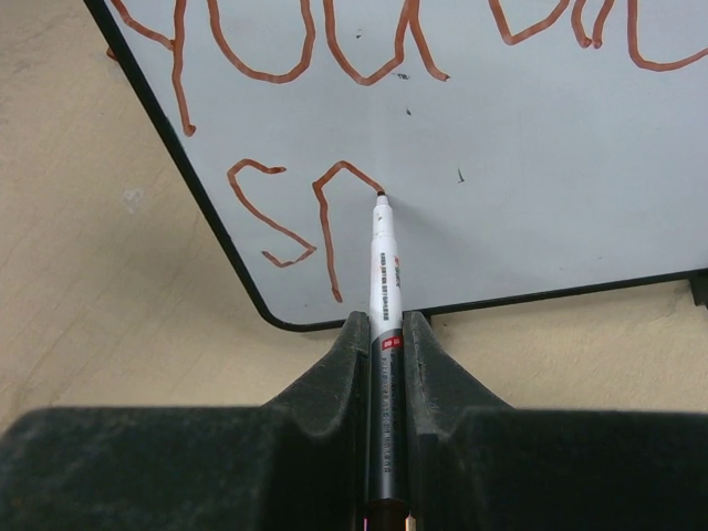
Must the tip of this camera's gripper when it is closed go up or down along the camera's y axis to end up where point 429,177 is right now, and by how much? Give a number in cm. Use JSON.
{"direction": "up", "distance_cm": 5.4}

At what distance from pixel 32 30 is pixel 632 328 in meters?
0.445

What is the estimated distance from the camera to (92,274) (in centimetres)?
31.6

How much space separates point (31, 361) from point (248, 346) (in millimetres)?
139

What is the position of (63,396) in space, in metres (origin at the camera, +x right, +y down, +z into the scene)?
(-0.176, 0.080, 0.304)

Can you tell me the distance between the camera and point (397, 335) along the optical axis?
0.121m

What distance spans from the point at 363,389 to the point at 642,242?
18.9 cm

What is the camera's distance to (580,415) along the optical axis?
33 millimetres

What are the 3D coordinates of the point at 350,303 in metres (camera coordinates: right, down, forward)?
(-0.002, 0.020, 0.251)

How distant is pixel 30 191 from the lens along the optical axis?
0.335 m

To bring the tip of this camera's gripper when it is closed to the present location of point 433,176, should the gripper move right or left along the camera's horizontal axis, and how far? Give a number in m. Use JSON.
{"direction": "right", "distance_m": 0.021}

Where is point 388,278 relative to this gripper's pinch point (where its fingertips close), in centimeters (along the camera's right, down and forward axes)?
(0.0, -1.4, 0.6)

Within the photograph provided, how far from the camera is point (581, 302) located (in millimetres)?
263

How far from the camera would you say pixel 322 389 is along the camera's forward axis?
0.284 feet

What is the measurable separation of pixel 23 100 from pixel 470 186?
1.066 ft

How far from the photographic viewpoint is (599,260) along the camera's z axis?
0.736ft

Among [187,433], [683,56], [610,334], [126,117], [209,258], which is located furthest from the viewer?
[126,117]

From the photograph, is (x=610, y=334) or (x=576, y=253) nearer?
(x=576, y=253)

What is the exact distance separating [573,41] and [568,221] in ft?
0.262

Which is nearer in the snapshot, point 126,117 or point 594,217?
point 594,217

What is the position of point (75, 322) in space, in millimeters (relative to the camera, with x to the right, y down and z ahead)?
(-173, 36, 312)

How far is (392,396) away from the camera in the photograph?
3.36 inches

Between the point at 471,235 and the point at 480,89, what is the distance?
68 mm

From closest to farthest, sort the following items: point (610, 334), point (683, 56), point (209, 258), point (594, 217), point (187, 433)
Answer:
point (187, 433) < point (683, 56) < point (594, 217) < point (610, 334) < point (209, 258)

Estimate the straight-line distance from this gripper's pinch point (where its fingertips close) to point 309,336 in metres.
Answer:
0.144

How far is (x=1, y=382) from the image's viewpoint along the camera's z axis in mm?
312

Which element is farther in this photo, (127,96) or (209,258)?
(127,96)
